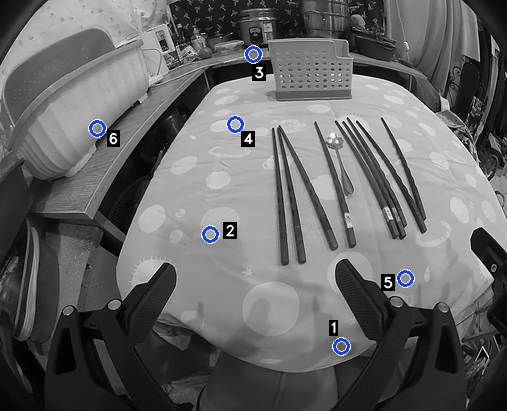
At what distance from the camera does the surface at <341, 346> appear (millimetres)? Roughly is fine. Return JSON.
{"estimate_mm": 125}
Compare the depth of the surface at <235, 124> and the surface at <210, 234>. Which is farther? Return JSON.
{"estimate": "surface at <235, 124>"}
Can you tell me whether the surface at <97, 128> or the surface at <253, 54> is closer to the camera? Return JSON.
{"estimate": "surface at <97, 128>"}
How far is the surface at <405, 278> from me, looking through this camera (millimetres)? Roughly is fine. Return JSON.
{"estimate_mm": 144}
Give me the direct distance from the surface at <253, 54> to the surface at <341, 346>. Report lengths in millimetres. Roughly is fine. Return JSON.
{"estimate_mm": 1013}
